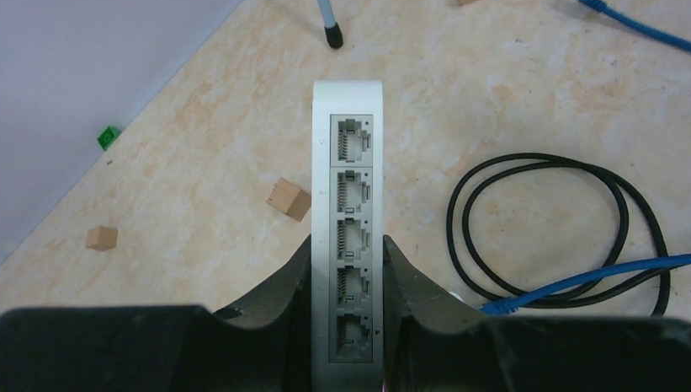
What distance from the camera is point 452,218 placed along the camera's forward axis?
1.025 ft

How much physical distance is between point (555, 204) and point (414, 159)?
125 millimetres

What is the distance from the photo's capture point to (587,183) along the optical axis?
0.912ft

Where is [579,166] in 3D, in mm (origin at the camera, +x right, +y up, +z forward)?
(181, 23, 277)

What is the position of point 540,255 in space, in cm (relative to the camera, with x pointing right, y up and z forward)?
(14.9, -4.6, 27.4)

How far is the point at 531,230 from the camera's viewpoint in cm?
28.3

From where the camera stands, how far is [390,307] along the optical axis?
9.6 cm

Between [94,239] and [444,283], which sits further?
[94,239]

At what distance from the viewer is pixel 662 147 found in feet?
0.87

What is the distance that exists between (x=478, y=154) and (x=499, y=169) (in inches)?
0.89

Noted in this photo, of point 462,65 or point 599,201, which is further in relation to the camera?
point 462,65

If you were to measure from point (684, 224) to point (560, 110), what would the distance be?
12.1 cm

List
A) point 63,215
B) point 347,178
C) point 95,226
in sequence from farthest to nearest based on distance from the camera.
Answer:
1. point 63,215
2. point 95,226
3. point 347,178

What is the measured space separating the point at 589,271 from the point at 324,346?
0.24 metres

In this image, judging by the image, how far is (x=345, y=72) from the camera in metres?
0.42

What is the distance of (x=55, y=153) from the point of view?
22.31 inches

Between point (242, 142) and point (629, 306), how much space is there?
40.8 centimetres

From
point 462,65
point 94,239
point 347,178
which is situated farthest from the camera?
point 94,239

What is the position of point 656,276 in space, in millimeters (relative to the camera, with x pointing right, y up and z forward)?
(211, -55, 241)

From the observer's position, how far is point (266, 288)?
90 mm

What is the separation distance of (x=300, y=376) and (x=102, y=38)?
607mm

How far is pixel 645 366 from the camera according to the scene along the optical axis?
1.21 inches

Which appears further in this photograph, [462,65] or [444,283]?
[462,65]
